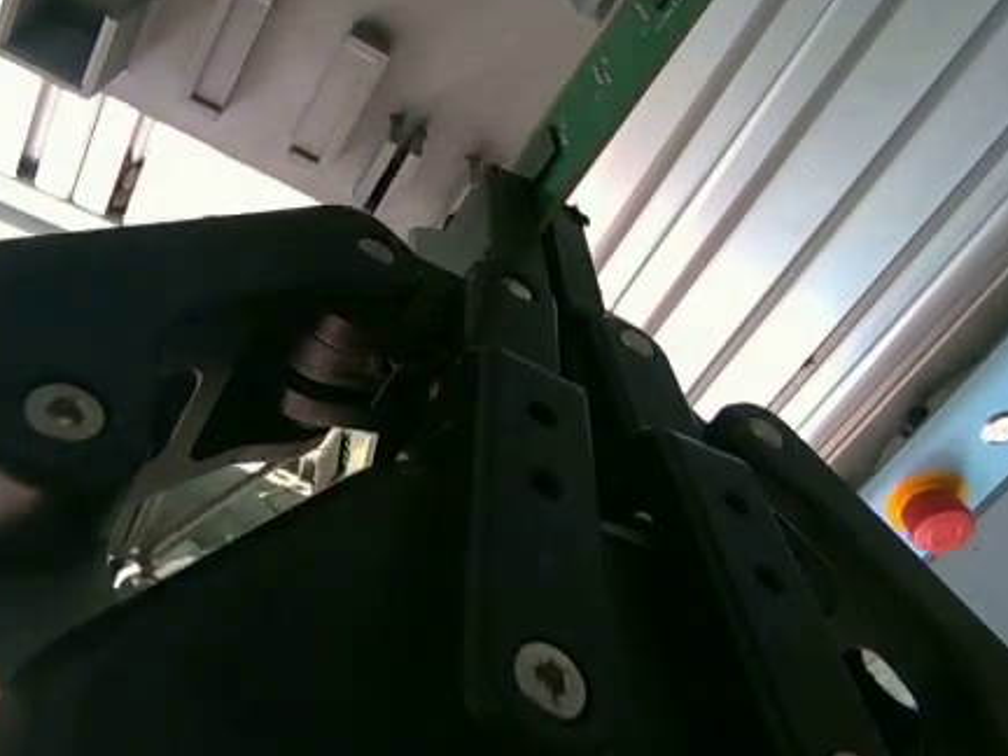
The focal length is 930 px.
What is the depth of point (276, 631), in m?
0.068
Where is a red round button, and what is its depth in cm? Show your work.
Location: (939, 521)
Opposite edges: (924, 490), (953, 548)
Size in the image = sqrt((953 - 924)^2 + (548 - 490)^2) = 65 px
Physical size ≈ 2.8 cm
Depth = focal length * physical size / size in the image = 930 * 2.8 / 65 = 40.1 cm
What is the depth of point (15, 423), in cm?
7.1
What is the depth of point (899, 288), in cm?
41.4
